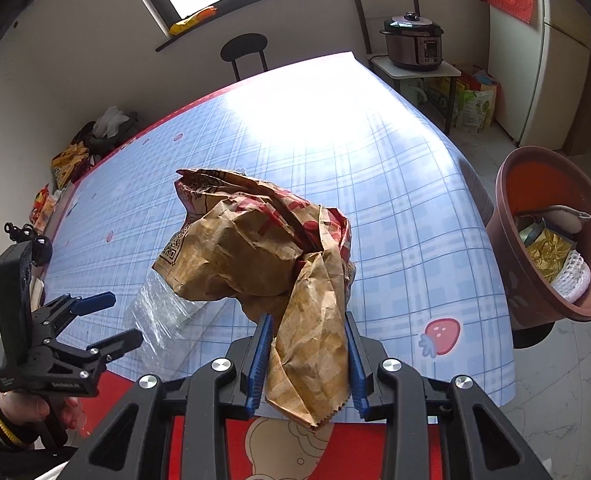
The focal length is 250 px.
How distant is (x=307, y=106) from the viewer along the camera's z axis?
35.8 cm

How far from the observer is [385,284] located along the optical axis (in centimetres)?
18.1

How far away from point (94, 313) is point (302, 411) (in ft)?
1.381

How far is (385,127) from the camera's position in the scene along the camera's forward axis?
0.823 ft

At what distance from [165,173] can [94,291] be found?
0.840 feet

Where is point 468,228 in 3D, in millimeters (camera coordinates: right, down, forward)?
(126, -10, 150)

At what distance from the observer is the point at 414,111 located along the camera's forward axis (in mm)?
242

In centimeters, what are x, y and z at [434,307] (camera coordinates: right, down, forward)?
(9.4, 4.5, 14.6)

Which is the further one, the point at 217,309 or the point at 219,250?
the point at 217,309

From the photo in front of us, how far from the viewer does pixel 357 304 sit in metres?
0.187

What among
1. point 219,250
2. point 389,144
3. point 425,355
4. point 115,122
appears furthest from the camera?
point 115,122

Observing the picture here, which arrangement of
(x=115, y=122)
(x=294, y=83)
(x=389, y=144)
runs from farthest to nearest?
(x=115, y=122) > (x=294, y=83) > (x=389, y=144)

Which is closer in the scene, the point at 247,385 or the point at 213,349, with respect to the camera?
the point at 247,385

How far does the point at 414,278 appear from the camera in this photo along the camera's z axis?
16.6 centimetres

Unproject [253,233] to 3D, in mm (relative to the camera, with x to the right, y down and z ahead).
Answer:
(-20, -3, 117)

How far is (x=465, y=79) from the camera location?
99.3 centimetres

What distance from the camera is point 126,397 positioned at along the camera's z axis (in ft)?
0.165

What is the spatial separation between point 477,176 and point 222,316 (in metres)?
0.299

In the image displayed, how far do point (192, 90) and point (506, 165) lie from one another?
150.0 cm

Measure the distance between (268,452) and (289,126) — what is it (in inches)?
15.49

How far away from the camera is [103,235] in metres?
0.403

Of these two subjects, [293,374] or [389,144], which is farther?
[389,144]
